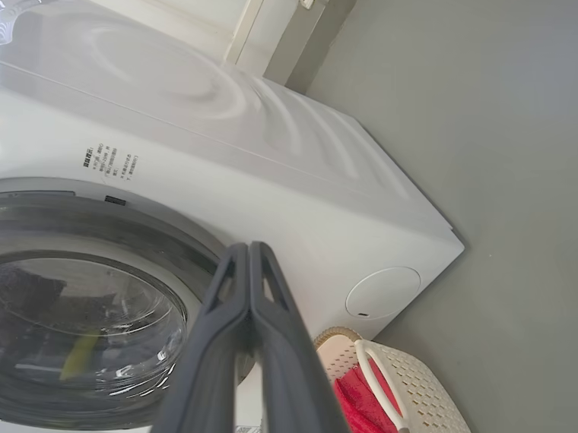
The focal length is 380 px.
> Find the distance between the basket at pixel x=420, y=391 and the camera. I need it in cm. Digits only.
38.7
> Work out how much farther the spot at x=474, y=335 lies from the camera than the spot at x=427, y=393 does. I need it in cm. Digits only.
9.5
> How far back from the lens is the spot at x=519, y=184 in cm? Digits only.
48.5
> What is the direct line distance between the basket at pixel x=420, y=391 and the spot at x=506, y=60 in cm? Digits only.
45.6
